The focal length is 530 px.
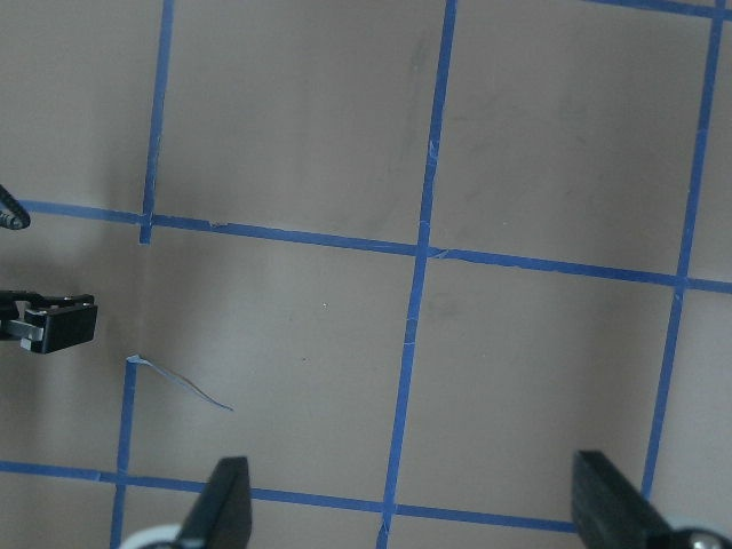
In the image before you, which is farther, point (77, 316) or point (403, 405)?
point (403, 405)

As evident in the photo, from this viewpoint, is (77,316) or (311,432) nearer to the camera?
(77,316)

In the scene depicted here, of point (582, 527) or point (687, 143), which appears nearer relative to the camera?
point (582, 527)

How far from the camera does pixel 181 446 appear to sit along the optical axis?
19.09 inches

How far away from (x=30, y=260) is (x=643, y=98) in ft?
1.841

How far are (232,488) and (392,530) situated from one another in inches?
16.30

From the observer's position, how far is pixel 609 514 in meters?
0.123

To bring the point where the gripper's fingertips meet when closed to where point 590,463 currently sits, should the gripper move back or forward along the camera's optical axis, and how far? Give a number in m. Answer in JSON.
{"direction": "back", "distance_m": 0.025}

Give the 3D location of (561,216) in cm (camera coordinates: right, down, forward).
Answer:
(17.2, -5.2, 47.5)

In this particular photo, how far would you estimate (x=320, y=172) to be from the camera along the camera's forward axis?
469mm

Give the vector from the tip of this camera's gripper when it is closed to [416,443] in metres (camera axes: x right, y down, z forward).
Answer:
(0.033, 0.097, 0.328)

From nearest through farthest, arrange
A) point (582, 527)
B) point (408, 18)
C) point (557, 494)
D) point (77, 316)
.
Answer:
point (582, 527) < point (77, 316) < point (408, 18) < point (557, 494)

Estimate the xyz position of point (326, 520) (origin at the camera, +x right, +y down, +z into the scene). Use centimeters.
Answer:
(-3.9, 22.8, 49.3)

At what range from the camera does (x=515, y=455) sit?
1.612ft

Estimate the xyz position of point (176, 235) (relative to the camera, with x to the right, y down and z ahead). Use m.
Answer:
(-0.169, -0.035, 0.471)

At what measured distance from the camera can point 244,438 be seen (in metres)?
0.486

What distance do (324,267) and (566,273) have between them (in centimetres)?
21.8

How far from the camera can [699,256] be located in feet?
1.577

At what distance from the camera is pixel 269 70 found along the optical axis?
46.1 cm

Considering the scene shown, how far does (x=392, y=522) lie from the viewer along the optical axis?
49.4 cm

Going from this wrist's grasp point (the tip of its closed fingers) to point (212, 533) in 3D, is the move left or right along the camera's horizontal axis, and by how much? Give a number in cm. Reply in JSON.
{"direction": "left", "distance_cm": 4.4}

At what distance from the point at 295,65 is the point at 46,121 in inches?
8.77

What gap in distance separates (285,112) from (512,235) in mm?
228

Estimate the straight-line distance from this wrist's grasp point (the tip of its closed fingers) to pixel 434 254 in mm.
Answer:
328

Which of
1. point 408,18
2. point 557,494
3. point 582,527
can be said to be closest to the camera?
point 582,527

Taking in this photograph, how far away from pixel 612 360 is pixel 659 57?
273 mm

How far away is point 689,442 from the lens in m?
0.494
